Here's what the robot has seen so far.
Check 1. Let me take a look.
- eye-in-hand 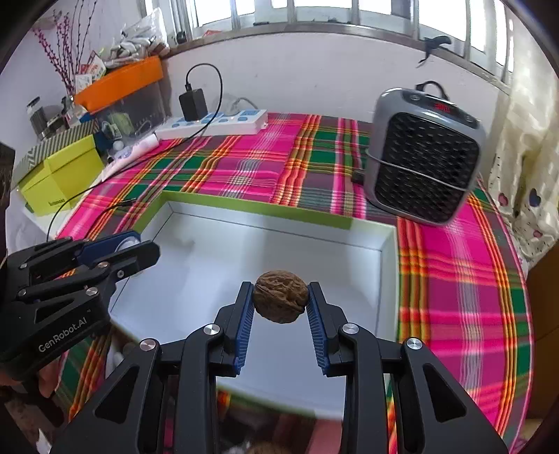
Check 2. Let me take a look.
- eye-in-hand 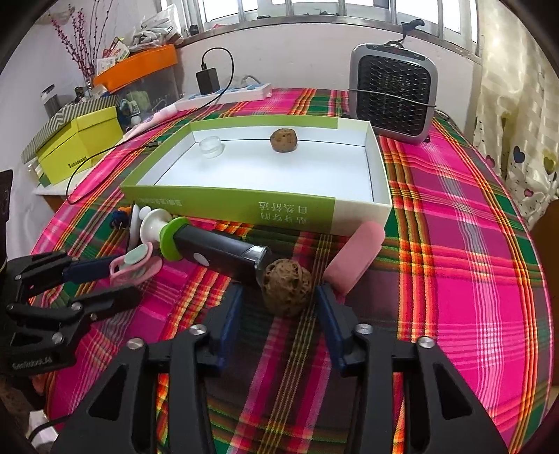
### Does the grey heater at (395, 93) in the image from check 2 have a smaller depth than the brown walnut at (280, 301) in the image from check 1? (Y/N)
N

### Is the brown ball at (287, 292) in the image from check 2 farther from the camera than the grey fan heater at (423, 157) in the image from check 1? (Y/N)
N

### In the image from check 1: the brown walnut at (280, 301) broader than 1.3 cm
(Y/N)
Y

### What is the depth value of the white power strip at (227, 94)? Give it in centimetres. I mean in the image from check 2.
40.2 cm

